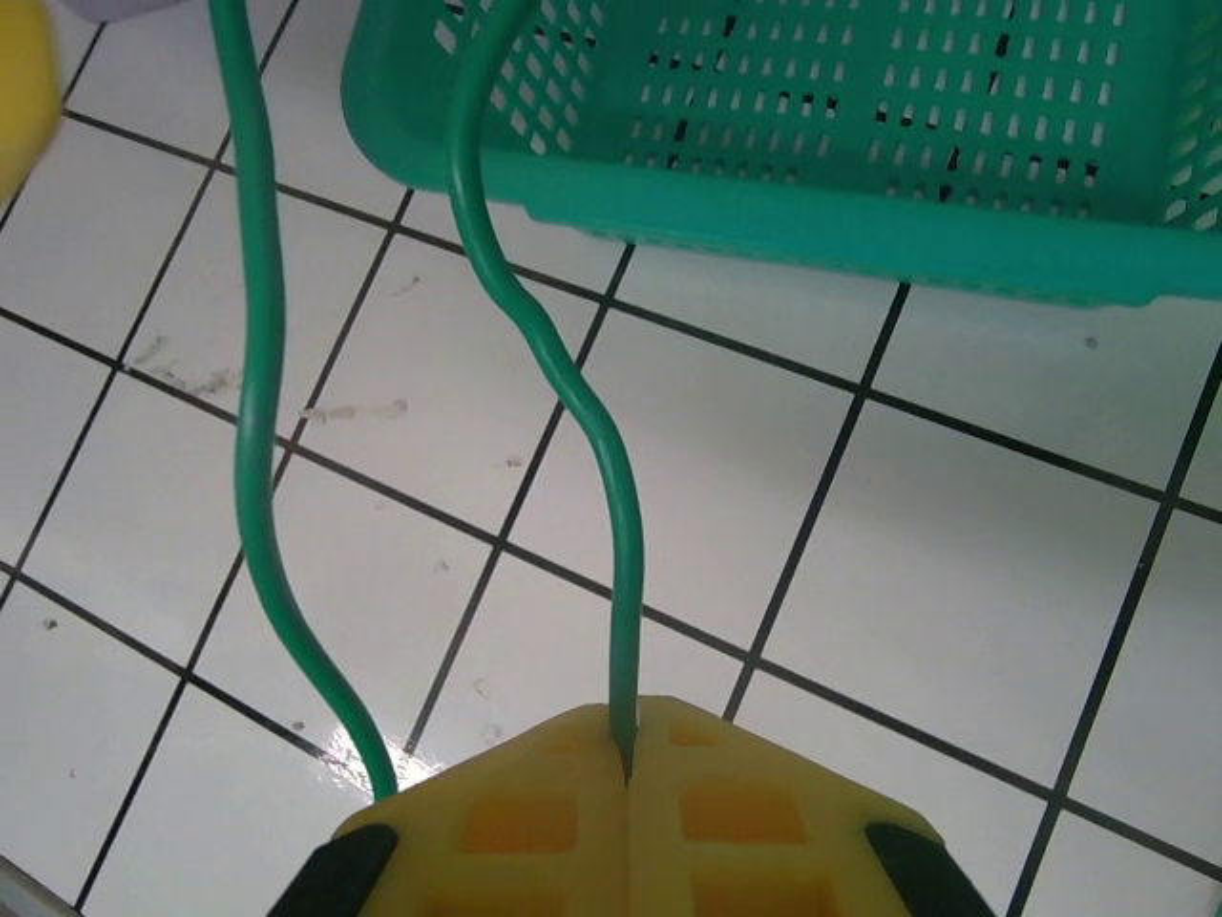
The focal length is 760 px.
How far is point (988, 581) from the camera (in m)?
0.243
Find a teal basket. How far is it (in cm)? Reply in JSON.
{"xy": [1024, 148], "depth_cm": 26.0}
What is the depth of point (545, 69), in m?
0.262
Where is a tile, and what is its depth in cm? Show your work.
Position in the image: (965, 564)
Edge pixels: (908, 720), (1010, 452)
Apparent span = √((1010 - 908)² + (720 - 452)²) = 287 px
Real span ≈ 9.4 cm
Depth = focal length × real span / apparent span = 760 × 9.4 / 287 = 24.9 cm
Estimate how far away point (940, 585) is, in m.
0.246
